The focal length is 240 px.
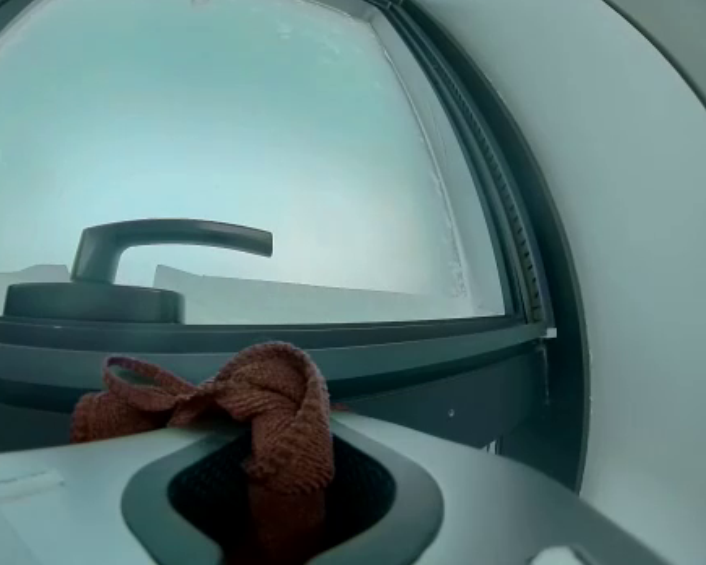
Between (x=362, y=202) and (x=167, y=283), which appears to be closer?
(x=167, y=283)

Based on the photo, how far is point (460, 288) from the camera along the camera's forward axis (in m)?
0.313

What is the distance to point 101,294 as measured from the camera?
0.087 metres

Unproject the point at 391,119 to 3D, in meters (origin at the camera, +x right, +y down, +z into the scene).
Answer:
(0.070, -0.249, 0.349)

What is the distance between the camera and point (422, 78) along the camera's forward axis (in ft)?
1.224

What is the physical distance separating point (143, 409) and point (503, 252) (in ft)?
1.164

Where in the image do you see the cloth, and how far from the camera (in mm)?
(257,396), 70 mm

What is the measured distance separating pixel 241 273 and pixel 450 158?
1.109 ft

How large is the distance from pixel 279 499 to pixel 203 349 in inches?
2.75

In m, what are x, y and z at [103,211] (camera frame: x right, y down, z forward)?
(-0.184, -0.057, 0.121)

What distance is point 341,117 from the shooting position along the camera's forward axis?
0.287 m

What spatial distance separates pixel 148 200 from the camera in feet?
0.469

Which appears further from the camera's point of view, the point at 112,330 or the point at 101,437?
the point at 112,330

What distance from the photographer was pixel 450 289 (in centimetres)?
30.2

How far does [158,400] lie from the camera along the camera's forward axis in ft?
0.231

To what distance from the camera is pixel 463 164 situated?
1.085 feet

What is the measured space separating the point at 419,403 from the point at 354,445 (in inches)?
3.56

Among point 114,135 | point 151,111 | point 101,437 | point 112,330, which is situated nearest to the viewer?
point 101,437
